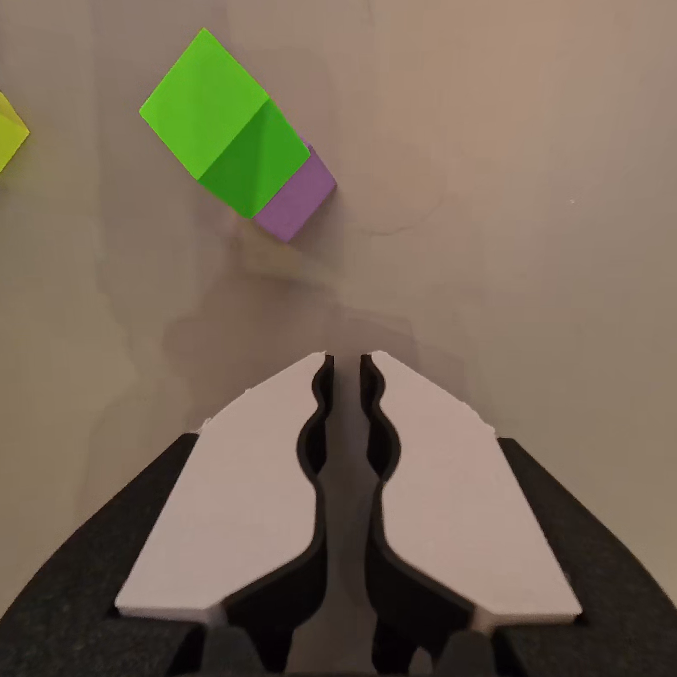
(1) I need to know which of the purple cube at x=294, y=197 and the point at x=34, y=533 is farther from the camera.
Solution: It would be the point at x=34, y=533.
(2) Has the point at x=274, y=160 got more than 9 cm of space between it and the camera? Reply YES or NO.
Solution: YES.
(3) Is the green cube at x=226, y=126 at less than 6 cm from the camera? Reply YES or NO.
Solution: NO.
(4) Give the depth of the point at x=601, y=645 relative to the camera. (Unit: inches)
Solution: Close to 2.1 in.
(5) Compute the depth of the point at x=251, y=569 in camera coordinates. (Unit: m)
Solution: It's about 0.064 m away.
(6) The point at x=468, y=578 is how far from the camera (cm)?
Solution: The camera is 6.3 cm from the point at x=468, y=578.
